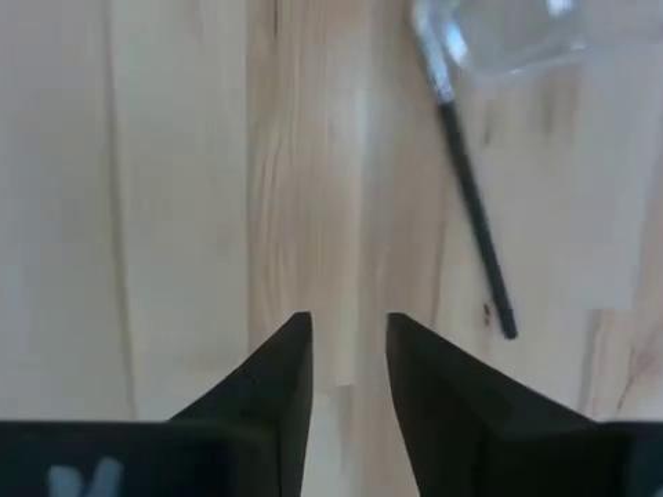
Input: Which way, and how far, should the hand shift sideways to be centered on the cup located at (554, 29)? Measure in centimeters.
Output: Right 8.3 centimeters.
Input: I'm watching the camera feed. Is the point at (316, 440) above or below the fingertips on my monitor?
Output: Below.
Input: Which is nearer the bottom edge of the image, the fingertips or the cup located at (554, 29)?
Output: The fingertips.
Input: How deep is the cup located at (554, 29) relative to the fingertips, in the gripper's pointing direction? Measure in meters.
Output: 0.091 meters.
